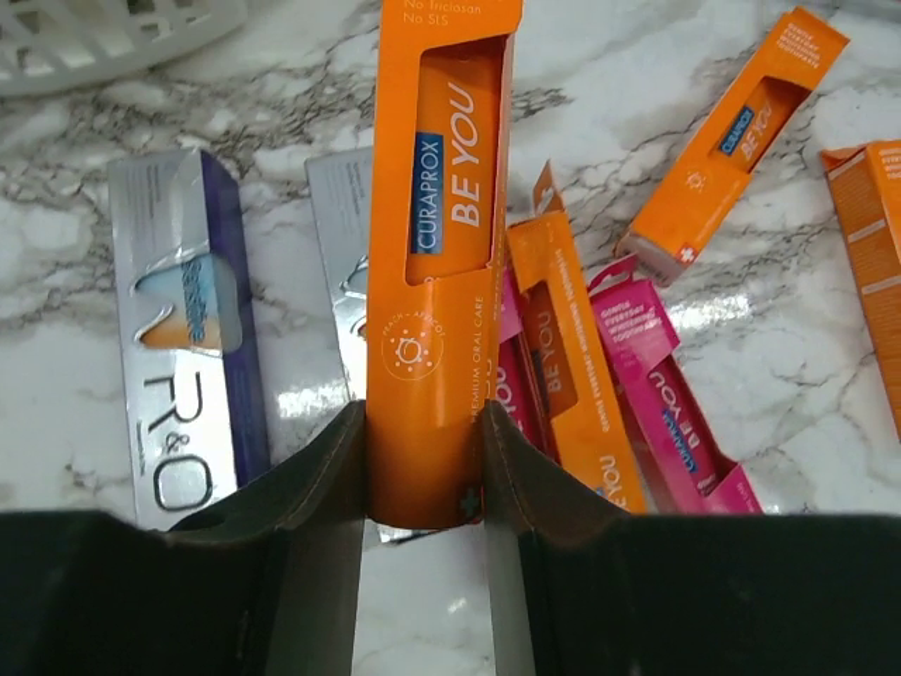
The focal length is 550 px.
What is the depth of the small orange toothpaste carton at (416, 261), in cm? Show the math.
True span ≈ 3.4 cm
Opposite edges: (369, 258), (501, 267)
Span in the image = √((501 - 369)² + (267 - 258)²) = 132 px
Depth = focal length × true span / span in the image = 550 × 3.4 / 132 = 14.2 cm
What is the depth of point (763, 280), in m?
0.305
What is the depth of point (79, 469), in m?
0.281
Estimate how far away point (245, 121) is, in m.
0.314
